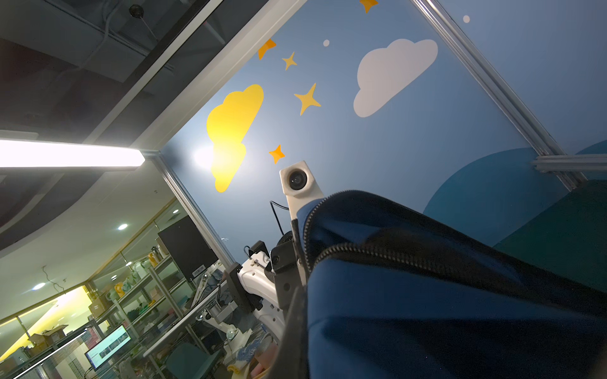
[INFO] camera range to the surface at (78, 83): 201 centimetres
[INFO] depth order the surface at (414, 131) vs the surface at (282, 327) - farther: the surface at (414, 131)
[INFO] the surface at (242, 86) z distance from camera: 79 centimetres
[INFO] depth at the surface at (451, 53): 67 centimetres
